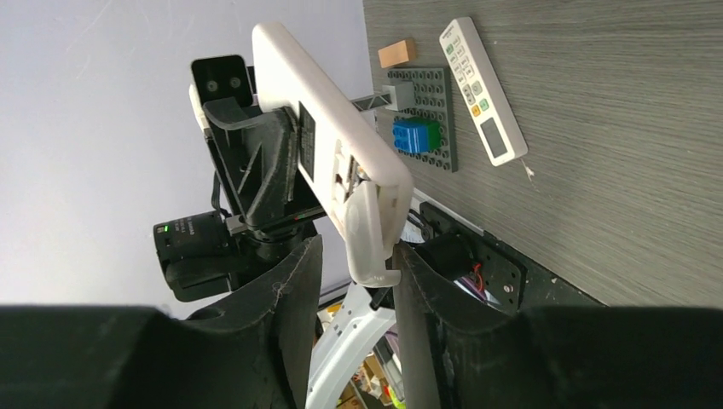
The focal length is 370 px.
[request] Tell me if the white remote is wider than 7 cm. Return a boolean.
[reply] false
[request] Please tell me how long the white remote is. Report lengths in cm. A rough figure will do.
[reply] 15 cm
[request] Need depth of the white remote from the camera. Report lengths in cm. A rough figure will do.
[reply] 36 cm
